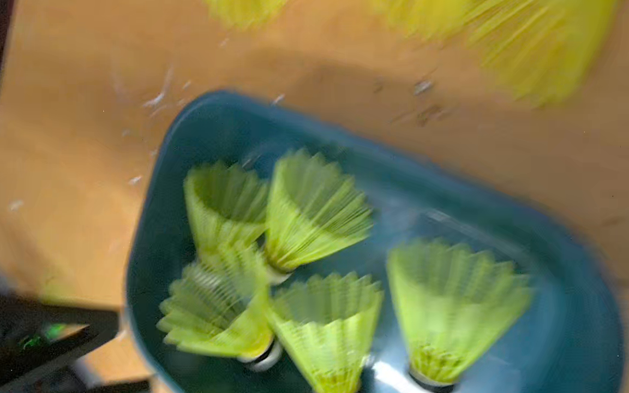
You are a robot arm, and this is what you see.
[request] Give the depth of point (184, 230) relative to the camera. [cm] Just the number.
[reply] 24.9
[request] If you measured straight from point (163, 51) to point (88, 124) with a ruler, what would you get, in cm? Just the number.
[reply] 12.1
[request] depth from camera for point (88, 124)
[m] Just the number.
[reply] 0.377
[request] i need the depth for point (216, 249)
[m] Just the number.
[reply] 0.225
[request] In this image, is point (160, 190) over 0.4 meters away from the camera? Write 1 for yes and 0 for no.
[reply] 0
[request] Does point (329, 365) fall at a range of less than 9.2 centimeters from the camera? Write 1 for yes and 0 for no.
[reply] 0
